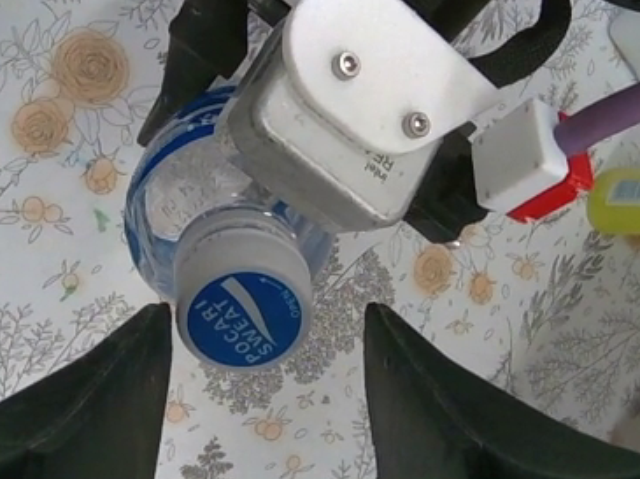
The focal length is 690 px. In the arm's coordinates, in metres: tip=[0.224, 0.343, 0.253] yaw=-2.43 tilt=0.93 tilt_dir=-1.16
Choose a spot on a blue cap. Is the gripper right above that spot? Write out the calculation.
Blue cap: at (246, 300)
Where the gripper would land: (266, 320)
Offset right in the picture: about -0.005 m
Offset up in the picture: about 0.005 m
Picture right, in the arm's axes = (cos(yaw), sin(yaw)) = (cos(-2.43), sin(-2.43)) = (-0.757, -0.653)
Picture up, in the arm's axes = (-sin(yaw), cos(yaw)) = (0.653, -0.757)
Move = offset right * picture right + offset up * picture up = -0.005 * (-0.757, -0.653) + 0.005 * (0.653, -0.757) = (0.007, -0.001) m
New position = tip + move = (0.224, 0.343) + (0.007, -0.001) = (0.231, 0.342) m
Distance to move = sqrt(0.007^2 + (-0.001)^2) = 0.007 m
Lined up (within 0.02 m)? 0.007 < 0.02, so yes
